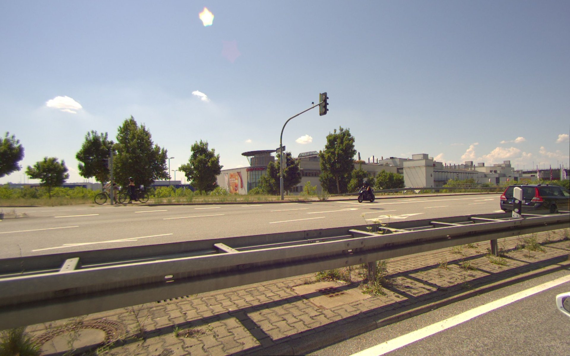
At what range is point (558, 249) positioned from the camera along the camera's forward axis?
20.0 ft

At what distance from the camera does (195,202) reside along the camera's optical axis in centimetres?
1839

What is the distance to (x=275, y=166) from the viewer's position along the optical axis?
40.3m

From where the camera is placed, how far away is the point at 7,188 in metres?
62.3

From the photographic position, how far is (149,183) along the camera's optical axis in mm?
30150

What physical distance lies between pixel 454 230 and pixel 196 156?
116 ft

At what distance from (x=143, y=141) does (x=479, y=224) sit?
30639 millimetres

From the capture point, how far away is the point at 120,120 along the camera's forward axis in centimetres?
3011

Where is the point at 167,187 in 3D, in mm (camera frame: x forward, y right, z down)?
(60615, -24785, 1550)

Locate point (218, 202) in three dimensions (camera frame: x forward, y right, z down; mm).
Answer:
(18174, -4246, 1352)

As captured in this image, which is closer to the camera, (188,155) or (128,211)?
(128,211)

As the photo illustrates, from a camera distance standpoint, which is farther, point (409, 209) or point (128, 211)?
point (409, 209)

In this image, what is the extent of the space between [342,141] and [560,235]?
2701 centimetres

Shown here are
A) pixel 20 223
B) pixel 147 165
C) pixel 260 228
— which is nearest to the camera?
pixel 260 228

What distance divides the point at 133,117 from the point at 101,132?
7.88 m

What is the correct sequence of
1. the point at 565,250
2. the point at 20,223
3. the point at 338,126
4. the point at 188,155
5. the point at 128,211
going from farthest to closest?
the point at 188,155 > the point at 338,126 > the point at 128,211 > the point at 20,223 > the point at 565,250

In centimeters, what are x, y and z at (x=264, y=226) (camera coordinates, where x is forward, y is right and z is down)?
(915, -69, 140)

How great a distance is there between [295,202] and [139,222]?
36.2 ft

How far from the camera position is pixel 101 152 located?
35.7m

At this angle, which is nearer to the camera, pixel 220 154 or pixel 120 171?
pixel 120 171

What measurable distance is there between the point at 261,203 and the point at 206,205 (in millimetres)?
3291

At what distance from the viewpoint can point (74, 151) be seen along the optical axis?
1358 inches

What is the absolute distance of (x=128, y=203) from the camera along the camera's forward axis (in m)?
17.6
